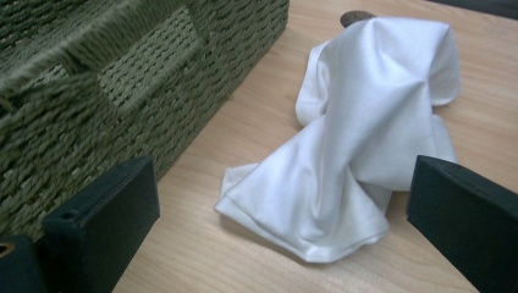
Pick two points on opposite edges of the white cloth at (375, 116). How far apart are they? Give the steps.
True size ~ 18.9 cm
Edge pixels: (283, 247), (441, 23)
Apparent size = sqrt((441 - 283)**2 + (247 - 23)**2) = 274 px
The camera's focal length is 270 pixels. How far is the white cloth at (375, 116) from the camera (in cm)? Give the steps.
Depth = focal length * true size / apparent size = 270 * 18.9 / 274 = 18.6 cm
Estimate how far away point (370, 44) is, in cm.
16.1
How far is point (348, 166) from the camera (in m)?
0.171
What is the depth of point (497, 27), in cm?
31.3
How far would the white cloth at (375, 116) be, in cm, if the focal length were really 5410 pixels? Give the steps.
Depth = focal length * true size / apparent size = 5410 * 18.9 / 274 = 373.2 cm
